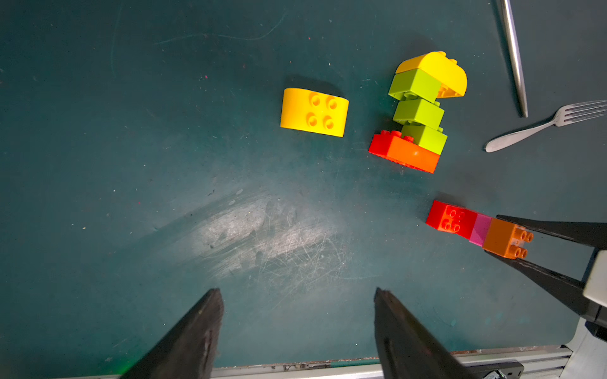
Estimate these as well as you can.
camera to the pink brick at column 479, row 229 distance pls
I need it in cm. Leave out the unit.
24

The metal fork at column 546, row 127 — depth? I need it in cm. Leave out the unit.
30

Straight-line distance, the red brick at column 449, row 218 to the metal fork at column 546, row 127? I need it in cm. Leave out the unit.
20

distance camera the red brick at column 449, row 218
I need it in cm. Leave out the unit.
27

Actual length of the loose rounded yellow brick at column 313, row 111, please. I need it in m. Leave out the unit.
0.06

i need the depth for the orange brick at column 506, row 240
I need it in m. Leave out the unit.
0.21

